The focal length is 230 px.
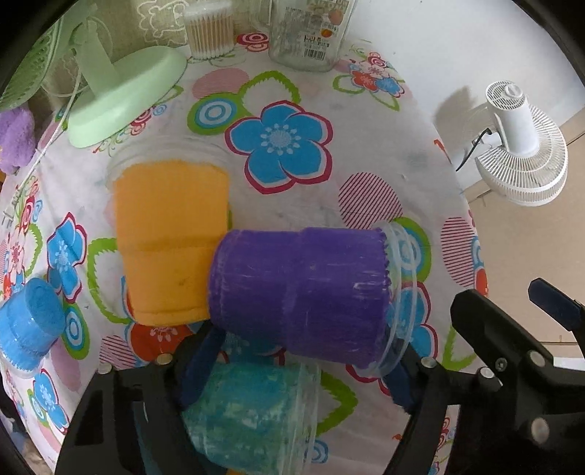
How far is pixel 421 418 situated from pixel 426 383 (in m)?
0.019

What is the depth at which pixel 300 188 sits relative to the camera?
152mm

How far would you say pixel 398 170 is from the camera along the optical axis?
0.544 feet

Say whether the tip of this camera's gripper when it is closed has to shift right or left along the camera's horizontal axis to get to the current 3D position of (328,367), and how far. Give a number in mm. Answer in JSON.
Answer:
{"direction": "right", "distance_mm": 22}

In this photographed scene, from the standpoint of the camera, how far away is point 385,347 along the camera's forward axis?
0.073 m

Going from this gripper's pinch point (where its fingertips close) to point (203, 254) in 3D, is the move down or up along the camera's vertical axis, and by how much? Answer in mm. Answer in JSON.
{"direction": "up", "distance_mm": 35}

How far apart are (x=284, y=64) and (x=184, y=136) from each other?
5.15 inches

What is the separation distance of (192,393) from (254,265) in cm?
5.7

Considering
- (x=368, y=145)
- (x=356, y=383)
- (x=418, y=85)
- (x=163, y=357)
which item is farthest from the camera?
(x=418, y=85)

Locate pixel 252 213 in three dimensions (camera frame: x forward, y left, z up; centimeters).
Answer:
(14.5, 2.7, 2.7)

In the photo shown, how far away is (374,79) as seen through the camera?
190mm

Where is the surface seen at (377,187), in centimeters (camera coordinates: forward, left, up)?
(15.9, -6.4, 5.1)

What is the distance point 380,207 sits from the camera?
156 millimetres

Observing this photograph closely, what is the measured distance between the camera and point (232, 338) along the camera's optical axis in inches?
5.11

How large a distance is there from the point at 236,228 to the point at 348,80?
0.201 m

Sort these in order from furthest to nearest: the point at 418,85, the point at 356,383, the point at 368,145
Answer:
the point at 418,85 → the point at 368,145 → the point at 356,383

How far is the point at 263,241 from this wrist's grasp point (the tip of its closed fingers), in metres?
0.058

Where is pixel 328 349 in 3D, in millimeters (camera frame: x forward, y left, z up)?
(79, -13, -36)

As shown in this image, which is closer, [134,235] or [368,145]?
[134,235]

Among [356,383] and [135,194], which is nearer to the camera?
[135,194]

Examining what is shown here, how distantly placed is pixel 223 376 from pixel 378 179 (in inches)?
6.61

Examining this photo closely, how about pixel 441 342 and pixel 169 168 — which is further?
pixel 441 342

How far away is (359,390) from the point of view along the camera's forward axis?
13.0cm

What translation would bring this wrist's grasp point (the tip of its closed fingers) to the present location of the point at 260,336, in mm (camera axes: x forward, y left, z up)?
(-43, 14, 1)

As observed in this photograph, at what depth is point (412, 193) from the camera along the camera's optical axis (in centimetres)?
16.3

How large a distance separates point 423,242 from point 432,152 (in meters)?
0.102

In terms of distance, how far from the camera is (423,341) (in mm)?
142
